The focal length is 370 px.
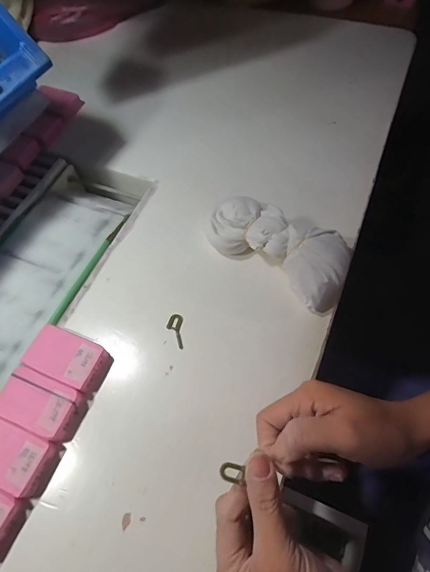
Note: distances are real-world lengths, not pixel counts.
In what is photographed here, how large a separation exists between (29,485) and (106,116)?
484 millimetres

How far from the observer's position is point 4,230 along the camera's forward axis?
457 millimetres

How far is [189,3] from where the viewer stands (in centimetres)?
64.5

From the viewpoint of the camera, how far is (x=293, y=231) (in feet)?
1.219

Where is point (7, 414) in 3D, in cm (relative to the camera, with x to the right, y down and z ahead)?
(-18.4, 11.4, 33.2)

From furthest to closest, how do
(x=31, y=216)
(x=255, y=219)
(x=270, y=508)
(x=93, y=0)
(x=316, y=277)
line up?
(x=93, y=0) → (x=31, y=216) → (x=255, y=219) → (x=316, y=277) → (x=270, y=508)

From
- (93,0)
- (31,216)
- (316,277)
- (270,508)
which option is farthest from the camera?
(93,0)

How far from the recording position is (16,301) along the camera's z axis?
399 millimetres

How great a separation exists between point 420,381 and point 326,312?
0.650ft

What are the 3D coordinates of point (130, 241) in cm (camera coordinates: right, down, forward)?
(-9.9, -5.3, 44.0)

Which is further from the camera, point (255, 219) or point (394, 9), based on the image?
point (394, 9)

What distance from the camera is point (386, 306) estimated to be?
1074 millimetres

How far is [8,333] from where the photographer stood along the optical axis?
0.381 m

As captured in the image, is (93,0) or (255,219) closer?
(255,219)

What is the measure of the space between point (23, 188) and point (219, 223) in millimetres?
278

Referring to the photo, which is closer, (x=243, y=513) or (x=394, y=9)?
(x=243, y=513)

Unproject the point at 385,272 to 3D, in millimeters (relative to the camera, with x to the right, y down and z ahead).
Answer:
(505, -41, 1100)

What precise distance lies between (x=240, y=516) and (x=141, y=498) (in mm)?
105

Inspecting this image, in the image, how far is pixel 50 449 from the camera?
32.2 centimetres

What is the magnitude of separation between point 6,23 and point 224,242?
0.301m

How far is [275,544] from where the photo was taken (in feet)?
0.729

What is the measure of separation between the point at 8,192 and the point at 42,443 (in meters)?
0.326

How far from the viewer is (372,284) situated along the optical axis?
3.597 ft
